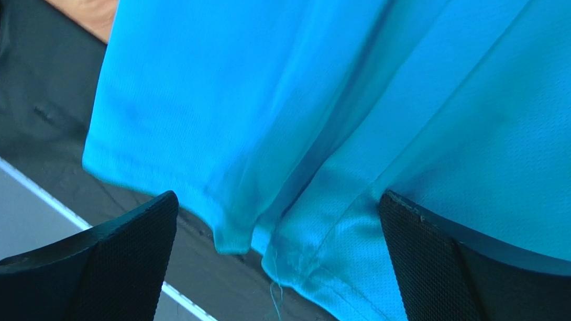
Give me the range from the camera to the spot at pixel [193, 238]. 19.7 centimetres
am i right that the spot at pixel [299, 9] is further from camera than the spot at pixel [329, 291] no
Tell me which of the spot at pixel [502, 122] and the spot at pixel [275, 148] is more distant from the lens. the spot at pixel [275, 148]
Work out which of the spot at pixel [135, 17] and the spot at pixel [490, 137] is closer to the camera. the spot at pixel [490, 137]
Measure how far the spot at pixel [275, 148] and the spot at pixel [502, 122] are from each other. 8.8 centimetres
